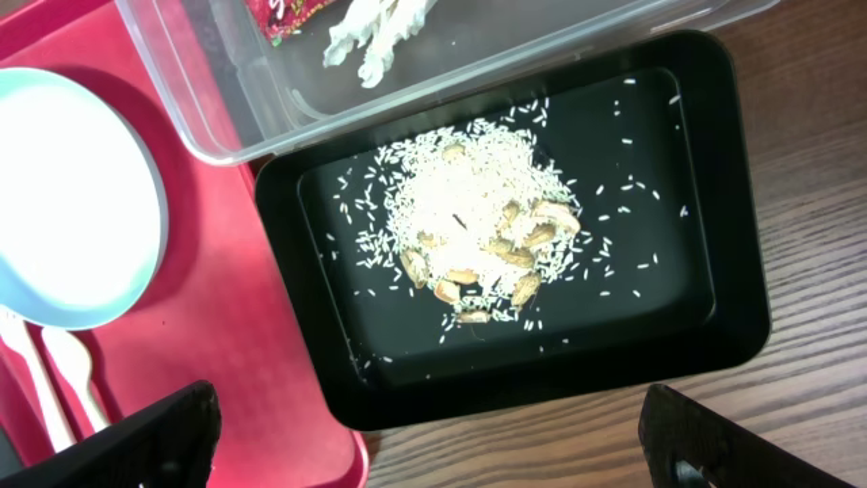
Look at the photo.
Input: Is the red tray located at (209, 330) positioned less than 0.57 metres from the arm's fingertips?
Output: yep
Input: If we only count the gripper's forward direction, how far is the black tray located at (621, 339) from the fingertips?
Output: 0.17 metres
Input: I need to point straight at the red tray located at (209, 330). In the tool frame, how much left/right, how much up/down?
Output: 0.17 metres to the left / 0.13 metres down
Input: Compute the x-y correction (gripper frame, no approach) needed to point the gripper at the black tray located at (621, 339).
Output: 0.13 metres to the right / 0.11 metres down
